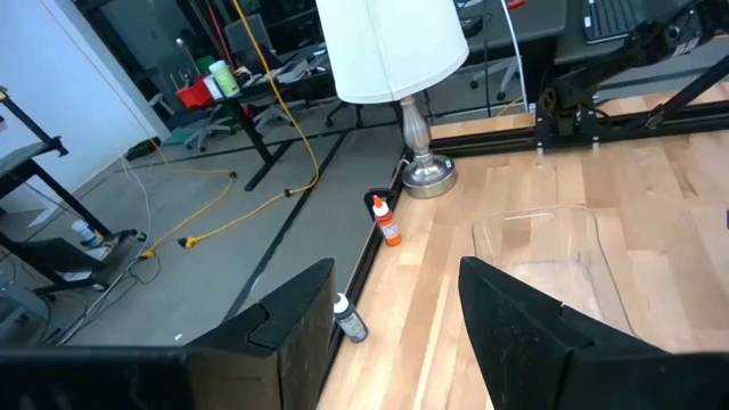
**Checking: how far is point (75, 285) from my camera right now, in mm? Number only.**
2840

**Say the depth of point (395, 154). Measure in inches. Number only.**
113

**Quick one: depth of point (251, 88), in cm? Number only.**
249

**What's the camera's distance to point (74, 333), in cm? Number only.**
252

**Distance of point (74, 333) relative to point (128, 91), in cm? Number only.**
358

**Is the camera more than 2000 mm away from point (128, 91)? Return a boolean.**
True

